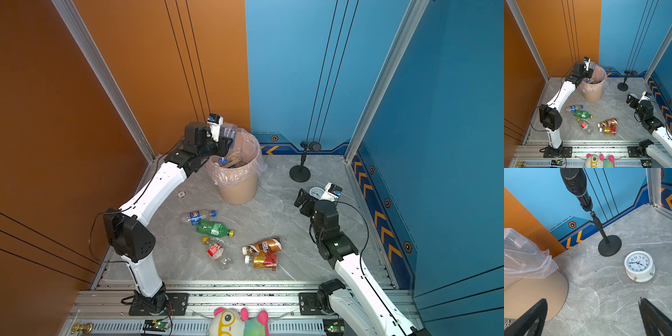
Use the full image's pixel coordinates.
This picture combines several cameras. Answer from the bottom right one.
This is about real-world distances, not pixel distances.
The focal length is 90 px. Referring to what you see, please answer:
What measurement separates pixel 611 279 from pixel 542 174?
48.2 cm

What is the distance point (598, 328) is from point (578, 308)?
96 millimetres

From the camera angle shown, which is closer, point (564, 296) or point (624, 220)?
point (564, 296)

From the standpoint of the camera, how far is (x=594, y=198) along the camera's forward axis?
472mm

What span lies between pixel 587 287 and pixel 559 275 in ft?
0.426

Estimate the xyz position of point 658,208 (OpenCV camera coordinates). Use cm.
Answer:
(38.0, -21.9, 47.7)

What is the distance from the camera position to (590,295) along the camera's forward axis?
35.7cm

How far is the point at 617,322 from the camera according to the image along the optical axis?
10.48 inches

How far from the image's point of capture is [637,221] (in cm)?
44.4

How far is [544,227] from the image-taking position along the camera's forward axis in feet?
1.770

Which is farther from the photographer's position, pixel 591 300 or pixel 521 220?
pixel 521 220

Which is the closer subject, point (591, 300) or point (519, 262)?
point (519, 262)

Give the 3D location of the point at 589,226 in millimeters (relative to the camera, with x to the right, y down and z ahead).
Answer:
(11, -146, 566)

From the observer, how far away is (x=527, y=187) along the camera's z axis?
0.416m

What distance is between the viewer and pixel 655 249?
1.060 feet

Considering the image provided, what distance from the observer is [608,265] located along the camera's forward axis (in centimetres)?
38.8

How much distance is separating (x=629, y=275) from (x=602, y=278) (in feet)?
0.350
